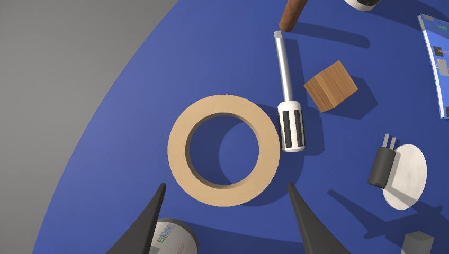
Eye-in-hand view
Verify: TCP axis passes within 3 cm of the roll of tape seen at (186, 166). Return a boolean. False
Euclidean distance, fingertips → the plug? About 20.1 cm.
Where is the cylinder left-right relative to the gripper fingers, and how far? 6.9 cm to the right to line up with the cylinder.
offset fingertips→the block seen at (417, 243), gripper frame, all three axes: 25.8 cm to the right, 13.6 cm down and 0.0 cm forward, relative to the hand.
